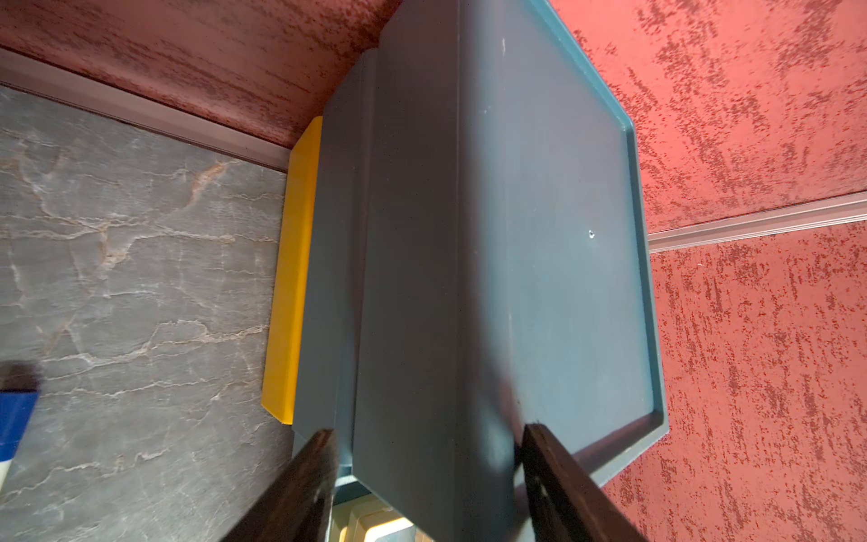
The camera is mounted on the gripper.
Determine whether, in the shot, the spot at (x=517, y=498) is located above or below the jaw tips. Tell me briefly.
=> In the shot, the spot at (x=517, y=498) is below the jaw tips.
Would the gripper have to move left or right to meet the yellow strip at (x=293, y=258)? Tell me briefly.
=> I'm going with left.
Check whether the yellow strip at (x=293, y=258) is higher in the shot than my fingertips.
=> Yes.
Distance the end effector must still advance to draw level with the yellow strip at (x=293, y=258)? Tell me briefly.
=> 135 millimeters more.
